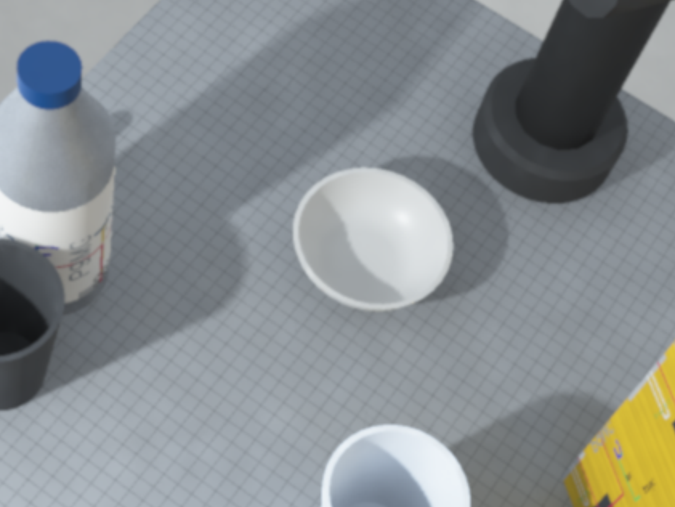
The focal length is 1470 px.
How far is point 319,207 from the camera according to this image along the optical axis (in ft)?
2.840

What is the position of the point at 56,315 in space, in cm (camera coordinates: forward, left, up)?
(72.9, 14.0, -3.1)

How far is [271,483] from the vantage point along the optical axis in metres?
0.796

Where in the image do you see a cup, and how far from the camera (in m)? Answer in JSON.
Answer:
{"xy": [390, 506], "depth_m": 0.793}

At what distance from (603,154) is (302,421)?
0.811ft

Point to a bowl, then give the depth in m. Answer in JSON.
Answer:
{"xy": [372, 239], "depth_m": 0.875}

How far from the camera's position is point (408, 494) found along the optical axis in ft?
2.548

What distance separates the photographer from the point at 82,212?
73.3 cm

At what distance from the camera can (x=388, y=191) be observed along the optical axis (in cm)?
87.6

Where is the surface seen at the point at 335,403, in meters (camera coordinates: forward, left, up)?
(0.825, 0.001, -0.084)

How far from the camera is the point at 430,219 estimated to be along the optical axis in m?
0.868

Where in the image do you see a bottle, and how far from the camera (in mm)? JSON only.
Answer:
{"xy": [55, 169], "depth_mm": 699}

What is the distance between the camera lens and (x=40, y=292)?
76.3cm

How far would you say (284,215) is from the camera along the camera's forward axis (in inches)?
34.58
